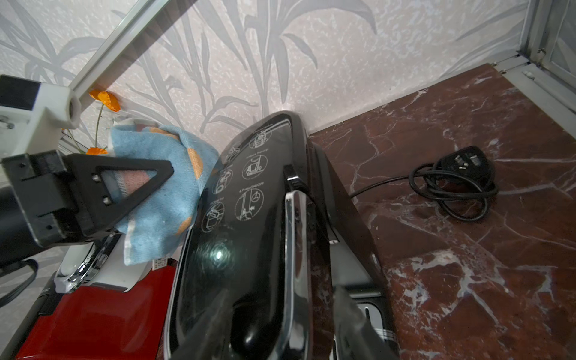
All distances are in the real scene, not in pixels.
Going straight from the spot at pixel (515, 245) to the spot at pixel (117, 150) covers 0.45 m.
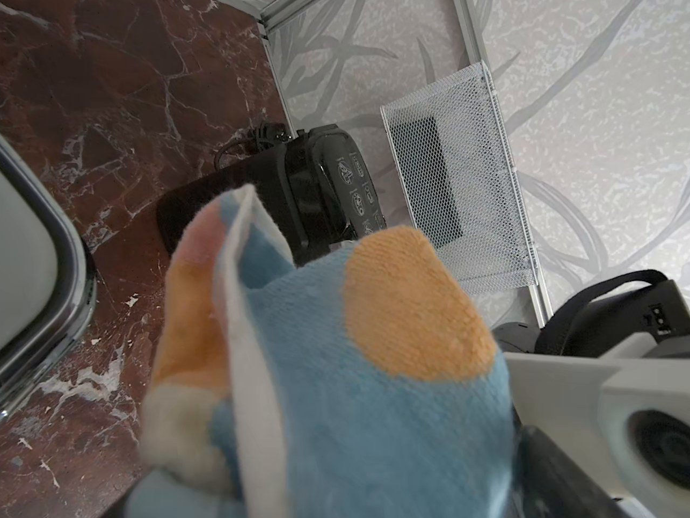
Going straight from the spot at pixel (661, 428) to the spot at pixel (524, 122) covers 0.64 m.
